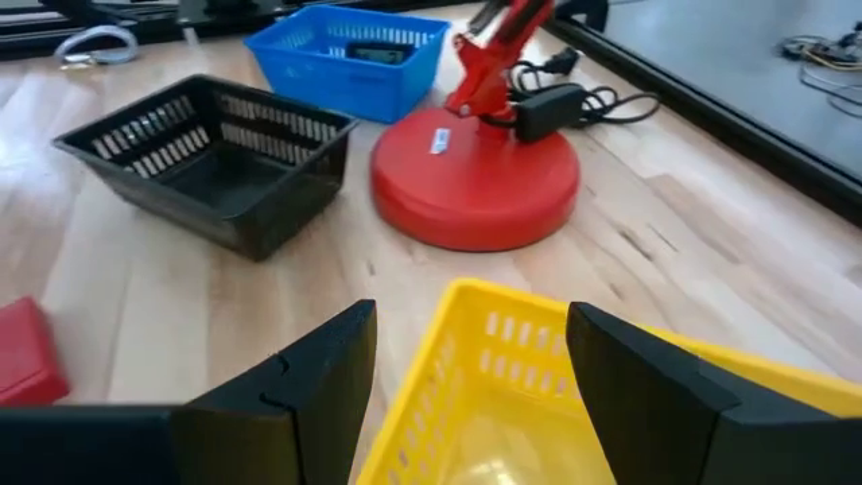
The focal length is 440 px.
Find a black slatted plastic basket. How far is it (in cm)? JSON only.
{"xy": [220, 154], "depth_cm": 35.1}
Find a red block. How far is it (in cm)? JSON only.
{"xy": [34, 384], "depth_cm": 19.4}
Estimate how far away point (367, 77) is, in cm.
35.1
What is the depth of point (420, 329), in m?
0.233
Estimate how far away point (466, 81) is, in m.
0.273
